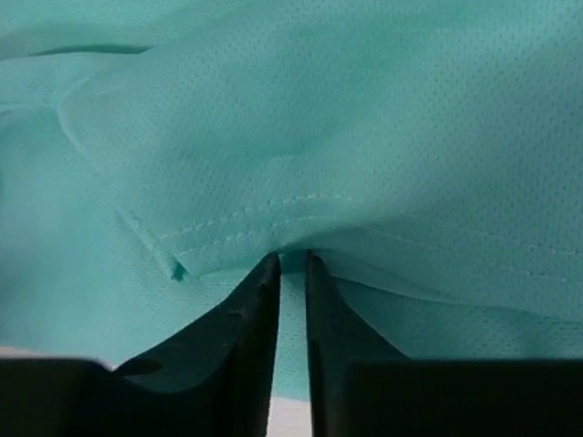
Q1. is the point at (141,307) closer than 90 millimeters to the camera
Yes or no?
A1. No.

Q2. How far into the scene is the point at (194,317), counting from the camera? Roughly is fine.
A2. The z-distance from the camera to the point at (194,317) is 170 millimeters.

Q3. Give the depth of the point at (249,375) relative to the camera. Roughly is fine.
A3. From where the picture was taken, the point at (249,375) is about 87 millimeters away.

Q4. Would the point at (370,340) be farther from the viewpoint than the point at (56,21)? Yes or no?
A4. No.

